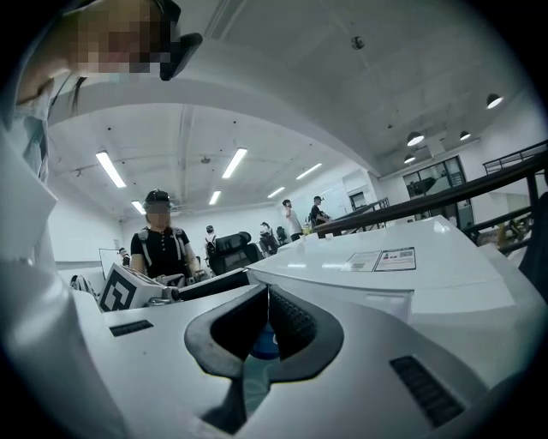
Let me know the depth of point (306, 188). 543 cm.
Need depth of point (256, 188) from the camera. 594 cm.
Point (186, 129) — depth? 190 cm.
